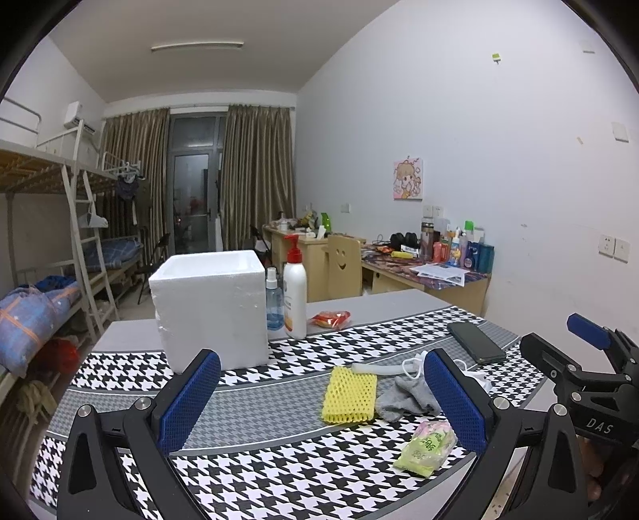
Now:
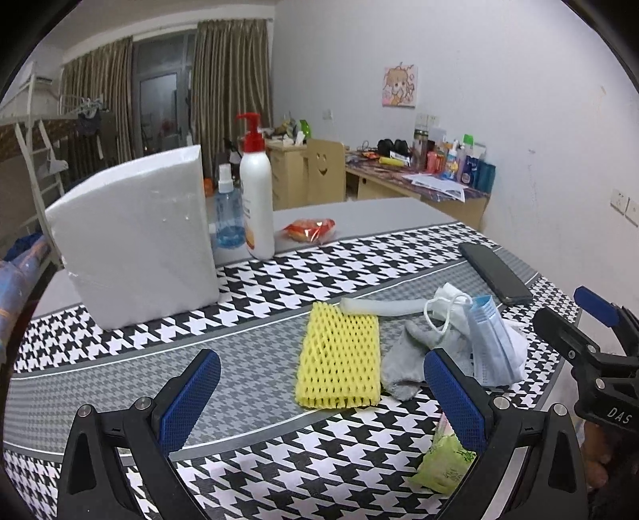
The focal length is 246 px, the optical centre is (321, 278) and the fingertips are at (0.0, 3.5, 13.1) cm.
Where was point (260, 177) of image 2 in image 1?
[300, 282]
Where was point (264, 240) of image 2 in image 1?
[299, 325]
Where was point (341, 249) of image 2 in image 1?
[354, 333]
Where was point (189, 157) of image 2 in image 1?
[255, 265]
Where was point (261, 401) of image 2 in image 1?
[299, 420]
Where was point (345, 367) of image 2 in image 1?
[353, 401]
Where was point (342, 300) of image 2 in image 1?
[353, 365]
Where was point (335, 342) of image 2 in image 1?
[347, 388]
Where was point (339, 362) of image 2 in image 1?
[349, 398]
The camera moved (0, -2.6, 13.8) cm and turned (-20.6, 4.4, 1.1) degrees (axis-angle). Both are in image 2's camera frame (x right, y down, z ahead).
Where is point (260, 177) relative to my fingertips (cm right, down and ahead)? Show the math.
Match in image 1: (300, 282)
Lens distortion: too large to triangulate
Depth by eye ~ 27.3 cm
Right of the camera ~ -7.3 cm
Down from the camera ~ -12.1 cm
Offset = (right, down, depth) - fingertips = (-7.3, -12.1, 27.3) - (0.0, 3.5, 13.1) = (-7.3, -15.6, 14.2) cm
Between the fingers? no
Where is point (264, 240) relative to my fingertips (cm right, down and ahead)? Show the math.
Match in image 1: (299, 325)
Lens distortion: too large to triangulate
Depth by eye ~ 32.3 cm
Right of the camera ~ -7.6 cm
Down from the camera ~ -5.1 cm
Offset = (right, down, depth) - fingertips = (-7.6, -5.1, 32.3) - (0.0, 3.5, 13.1) = (-7.6, -8.6, 19.2) cm
Between the fingers? no
